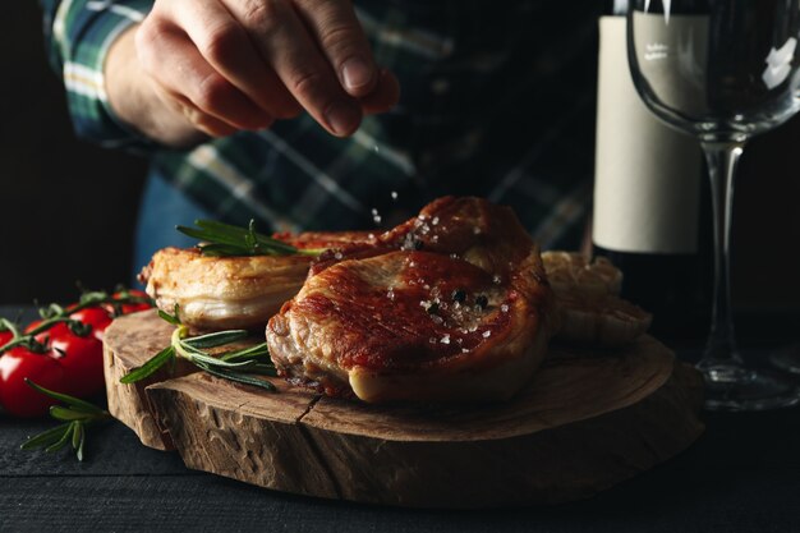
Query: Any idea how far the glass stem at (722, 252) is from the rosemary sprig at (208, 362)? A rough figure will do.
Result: roughly 29 centimeters
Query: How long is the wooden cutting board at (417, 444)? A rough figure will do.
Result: roughly 27 centimeters
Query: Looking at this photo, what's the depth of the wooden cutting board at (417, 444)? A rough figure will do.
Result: roughly 70 centimeters
